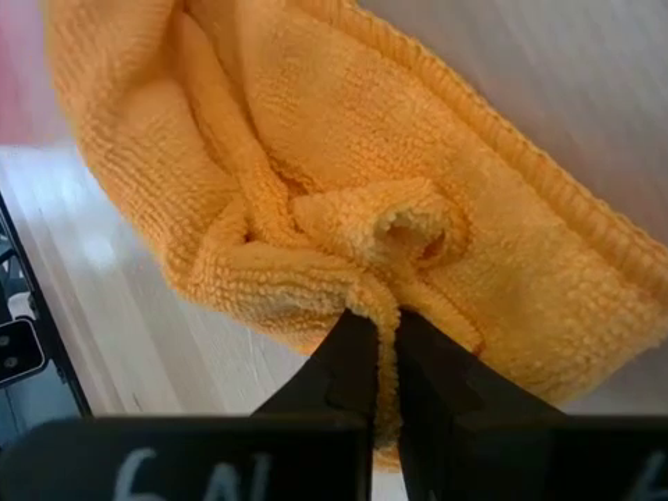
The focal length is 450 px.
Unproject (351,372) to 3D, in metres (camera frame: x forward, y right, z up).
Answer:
(0.070, 0.003, -0.019)

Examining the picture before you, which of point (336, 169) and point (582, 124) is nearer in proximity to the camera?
point (582, 124)

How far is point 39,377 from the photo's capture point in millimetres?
361

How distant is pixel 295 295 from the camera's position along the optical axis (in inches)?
4.22

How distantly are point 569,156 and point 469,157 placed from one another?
0.068 feet

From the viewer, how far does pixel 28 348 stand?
0.356m

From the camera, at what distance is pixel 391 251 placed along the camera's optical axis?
0.332 ft

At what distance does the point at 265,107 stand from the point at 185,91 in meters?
0.030

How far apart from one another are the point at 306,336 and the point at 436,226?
4.3 centimetres

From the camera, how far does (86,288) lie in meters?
0.284

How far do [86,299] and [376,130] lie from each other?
25.3 cm

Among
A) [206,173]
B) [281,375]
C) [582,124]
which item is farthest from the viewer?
[281,375]

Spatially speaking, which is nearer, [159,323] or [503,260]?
[503,260]

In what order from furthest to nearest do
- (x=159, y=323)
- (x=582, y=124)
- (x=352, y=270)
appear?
(x=159, y=323)
(x=352, y=270)
(x=582, y=124)

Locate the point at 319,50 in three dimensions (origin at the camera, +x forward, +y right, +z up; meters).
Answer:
(0.118, -0.004, 0.052)

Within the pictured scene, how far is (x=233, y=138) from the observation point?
13.4 cm

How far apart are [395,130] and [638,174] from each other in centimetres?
5.2

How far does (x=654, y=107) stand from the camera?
2.90 inches

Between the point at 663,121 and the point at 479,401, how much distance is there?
0.057 meters

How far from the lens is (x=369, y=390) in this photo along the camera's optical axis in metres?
0.067

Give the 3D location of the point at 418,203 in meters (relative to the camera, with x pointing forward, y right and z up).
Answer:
(0.098, 0.019, 0.010)

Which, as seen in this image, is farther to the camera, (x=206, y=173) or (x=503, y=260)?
(x=206, y=173)

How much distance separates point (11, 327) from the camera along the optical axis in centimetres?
35.4
